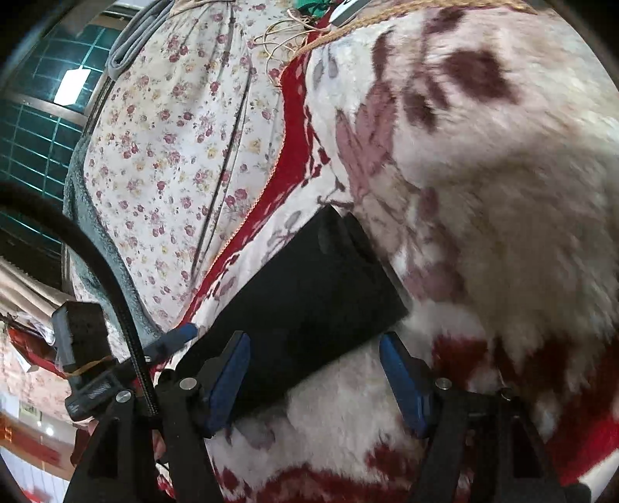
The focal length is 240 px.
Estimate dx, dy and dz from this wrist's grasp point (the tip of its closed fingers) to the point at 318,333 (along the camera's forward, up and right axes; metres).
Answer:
(0.018, -0.001, 0.003)

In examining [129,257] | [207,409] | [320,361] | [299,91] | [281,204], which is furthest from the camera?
[129,257]

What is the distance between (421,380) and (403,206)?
0.295 ft

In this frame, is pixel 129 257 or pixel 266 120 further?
pixel 129 257

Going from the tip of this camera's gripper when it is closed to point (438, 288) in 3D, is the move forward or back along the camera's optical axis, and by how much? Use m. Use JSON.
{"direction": "back", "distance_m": 0.024}

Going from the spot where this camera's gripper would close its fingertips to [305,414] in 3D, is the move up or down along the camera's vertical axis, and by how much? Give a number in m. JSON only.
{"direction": "down", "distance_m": 0.057}

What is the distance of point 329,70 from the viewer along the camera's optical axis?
14.6cm

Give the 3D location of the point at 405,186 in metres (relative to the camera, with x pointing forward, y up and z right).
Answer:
(0.110, 0.045, 0.048)

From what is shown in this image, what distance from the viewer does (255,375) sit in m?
0.171

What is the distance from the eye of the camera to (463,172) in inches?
2.56

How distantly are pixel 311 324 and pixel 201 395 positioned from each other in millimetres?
91

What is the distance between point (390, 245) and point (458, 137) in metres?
0.089

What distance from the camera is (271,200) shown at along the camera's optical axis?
377 millimetres

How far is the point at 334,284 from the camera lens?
0.473 ft

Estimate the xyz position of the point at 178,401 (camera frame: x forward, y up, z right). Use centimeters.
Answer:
(6.4, -4.4, -4.6)

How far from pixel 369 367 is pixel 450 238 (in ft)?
0.270

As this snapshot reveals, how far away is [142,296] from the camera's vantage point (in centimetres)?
57.9

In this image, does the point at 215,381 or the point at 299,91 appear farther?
the point at 299,91

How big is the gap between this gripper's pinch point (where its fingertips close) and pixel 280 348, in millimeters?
45

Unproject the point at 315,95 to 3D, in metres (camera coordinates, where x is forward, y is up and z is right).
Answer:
(0.196, 0.184, 0.003)

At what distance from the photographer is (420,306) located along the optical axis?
0.115m

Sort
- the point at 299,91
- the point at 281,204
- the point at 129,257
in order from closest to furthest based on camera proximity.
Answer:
the point at 299,91 < the point at 281,204 < the point at 129,257

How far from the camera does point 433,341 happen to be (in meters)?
0.099

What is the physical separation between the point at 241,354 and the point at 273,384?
76mm

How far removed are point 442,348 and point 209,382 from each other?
0.099m

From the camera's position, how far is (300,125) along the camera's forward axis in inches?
11.56

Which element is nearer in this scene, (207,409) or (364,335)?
(207,409)
